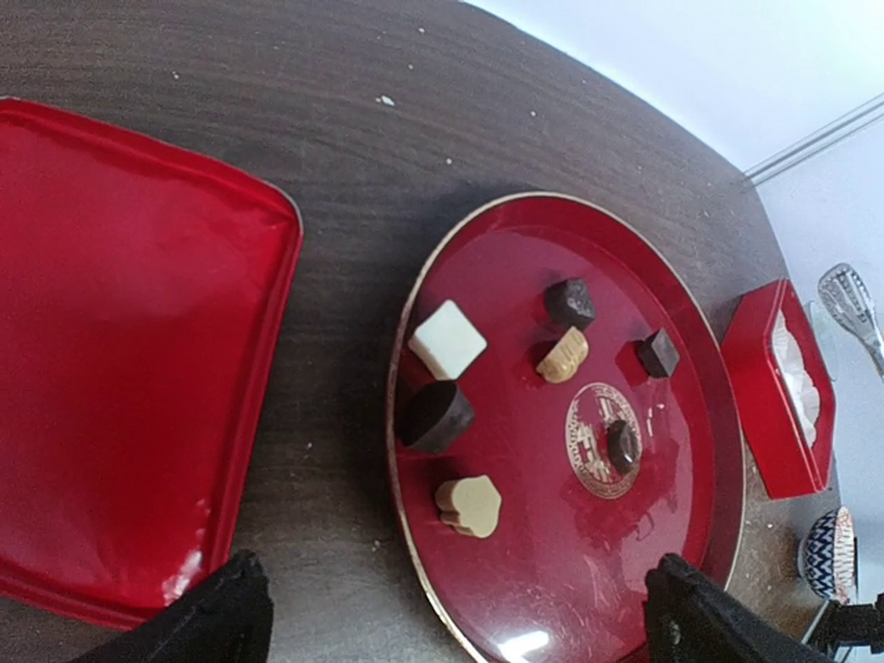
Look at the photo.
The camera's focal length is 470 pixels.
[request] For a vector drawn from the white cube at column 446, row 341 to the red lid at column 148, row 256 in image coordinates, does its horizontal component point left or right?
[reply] Left.
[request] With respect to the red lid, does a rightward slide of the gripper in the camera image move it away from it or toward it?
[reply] Away from it.
